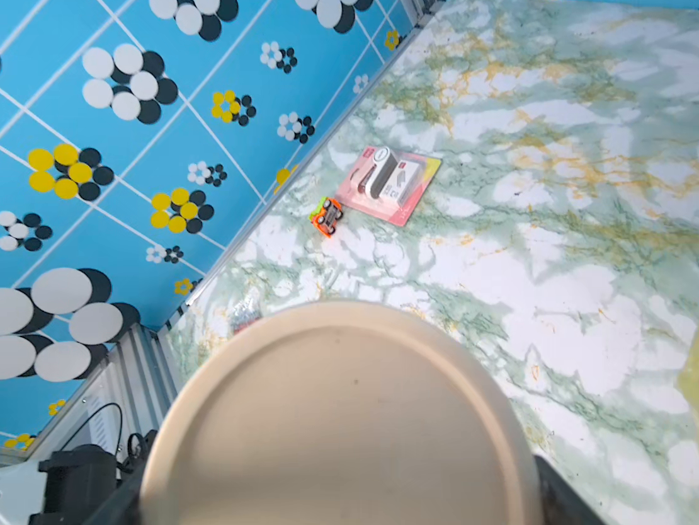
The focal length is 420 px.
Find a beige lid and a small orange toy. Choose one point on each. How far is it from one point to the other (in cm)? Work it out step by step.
Beige lid: pixel (306, 454), depth ≈ 8.7 cm
Small orange toy: pixel (327, 215), depth ≈ 59.7 cm
Gap across the image ≈ 7.8 cm
Depth gap = 59.7 - 8.7 = 51.0 cm
Total distance = √(gap across the image² + depth gap²) = √(7.8² + 51.0²) = 51.6 cm
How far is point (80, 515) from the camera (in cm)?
37.1
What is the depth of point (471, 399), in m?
0.086
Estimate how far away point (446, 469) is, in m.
0.085
